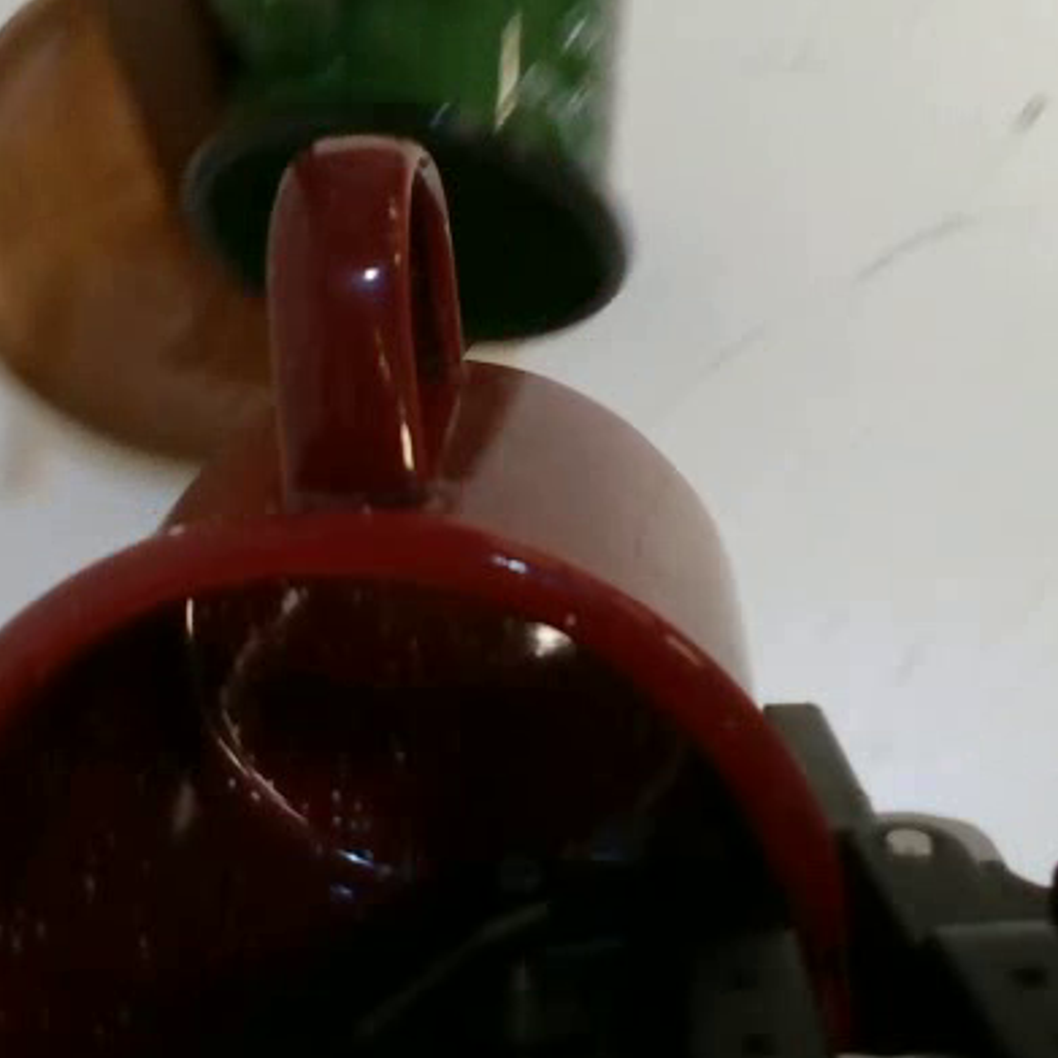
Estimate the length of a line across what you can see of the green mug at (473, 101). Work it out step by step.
Actual size ≈ 7.2 cm
Endpoints: (236, 101), (610, 101)
Size in the image = 610 - 236 = 374 px
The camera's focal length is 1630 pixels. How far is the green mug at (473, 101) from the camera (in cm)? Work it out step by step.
Depth = focal length × actual size / size in the image = 1630 × 7.2 / 374 = 31.4 cm
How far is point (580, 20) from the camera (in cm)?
31.4
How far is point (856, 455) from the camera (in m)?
0.416
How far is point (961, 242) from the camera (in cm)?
43.0
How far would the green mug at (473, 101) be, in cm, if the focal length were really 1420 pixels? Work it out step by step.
Depth = focal length × actual size / size in the image = 1420 × 7.2 / 374 = 27.3 cm
